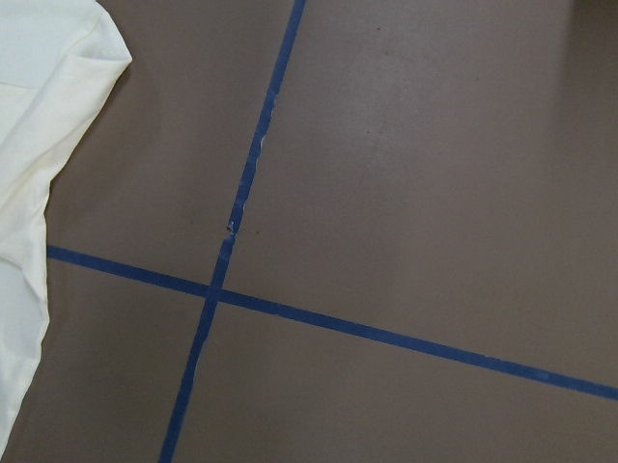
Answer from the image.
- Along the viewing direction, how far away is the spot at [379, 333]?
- approx. 366 millimeters
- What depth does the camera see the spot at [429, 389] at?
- approx. 363 millimeters
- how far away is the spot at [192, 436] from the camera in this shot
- approx. 346 millimeters
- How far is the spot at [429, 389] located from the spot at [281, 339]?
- approx. 127 millimeters
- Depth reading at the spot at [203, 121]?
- approx. 382 millimeters
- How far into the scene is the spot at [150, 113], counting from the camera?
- approx. 381 millimeters
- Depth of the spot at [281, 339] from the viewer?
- approx. 361 millimeters
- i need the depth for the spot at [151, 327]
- approx. 356 millimeters
